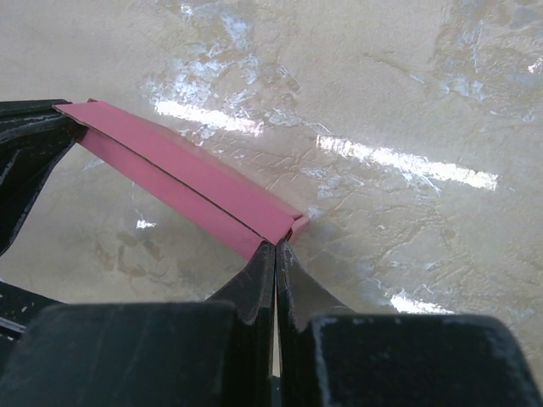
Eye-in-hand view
> What depth would a depth sensor at the camera report for pixel column 485, row 393? Tell me briefly.
The range from the camera to pixel column 485, row 393 is 3cm.
> Work out how far pixel column 237, row 31 is from pixel column 485, row 393. Tell me briefly.
The actual distance between pixel column 237, row 31 and pixel column 485, row 393 is close to 26cm.
> how far is it pixel column 17, row 121 to pixel column 230, row 179
Tell me briefly.
The 3D distance between pixel column 17, row 121 and pixel column 230, row 179 comes to 9cm.
